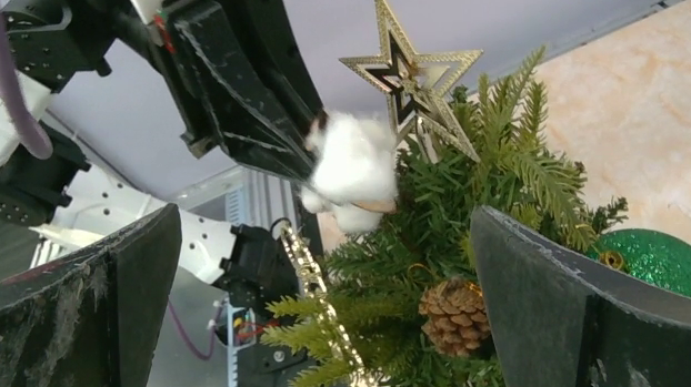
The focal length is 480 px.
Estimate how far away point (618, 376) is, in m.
0.073
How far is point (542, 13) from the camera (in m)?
0.809
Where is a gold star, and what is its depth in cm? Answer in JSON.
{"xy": [414, 77], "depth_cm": 22.8}
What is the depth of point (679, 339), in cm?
6.0
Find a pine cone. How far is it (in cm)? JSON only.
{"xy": [457, 328], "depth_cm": 24.1}
